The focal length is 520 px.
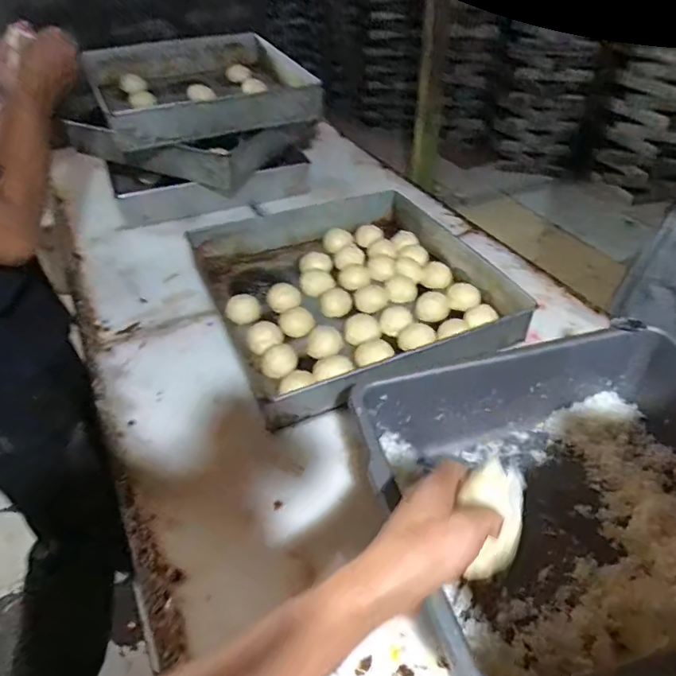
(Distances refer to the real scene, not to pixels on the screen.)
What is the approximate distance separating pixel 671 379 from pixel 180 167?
892 millimetres

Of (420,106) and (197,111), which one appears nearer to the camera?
(197,111)

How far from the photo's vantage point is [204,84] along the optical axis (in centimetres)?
112.1

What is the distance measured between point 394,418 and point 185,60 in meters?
1.042

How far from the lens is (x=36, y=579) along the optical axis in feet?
3.517

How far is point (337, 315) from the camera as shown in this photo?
823 millimetres

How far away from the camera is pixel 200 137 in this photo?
1.020 meters

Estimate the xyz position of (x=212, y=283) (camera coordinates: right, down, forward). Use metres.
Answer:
(-0.207, -0.090, 0.863)

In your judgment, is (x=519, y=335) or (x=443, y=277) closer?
(x=519, y=335)

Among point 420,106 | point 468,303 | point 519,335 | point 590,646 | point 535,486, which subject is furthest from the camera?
point 420,106

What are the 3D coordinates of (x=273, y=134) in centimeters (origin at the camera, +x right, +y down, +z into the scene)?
(-12.8, -40.3, 102.9)

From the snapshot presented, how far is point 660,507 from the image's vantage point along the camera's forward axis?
53.4cm

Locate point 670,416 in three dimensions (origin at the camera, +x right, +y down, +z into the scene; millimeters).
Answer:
(385, 91, 603)

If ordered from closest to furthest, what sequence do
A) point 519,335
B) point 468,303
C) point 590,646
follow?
point 590,646 < point 519,335 < point 468,303

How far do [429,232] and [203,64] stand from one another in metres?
0.732

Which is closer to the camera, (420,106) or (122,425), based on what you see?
(122,425)

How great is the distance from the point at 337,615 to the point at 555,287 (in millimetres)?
719

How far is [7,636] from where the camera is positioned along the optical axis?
135.3cm

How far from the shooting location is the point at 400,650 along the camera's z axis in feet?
1.539

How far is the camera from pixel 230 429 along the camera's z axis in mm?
644

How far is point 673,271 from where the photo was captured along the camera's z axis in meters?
1.067

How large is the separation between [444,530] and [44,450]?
0.915 meters

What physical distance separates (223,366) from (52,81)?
1.790ft
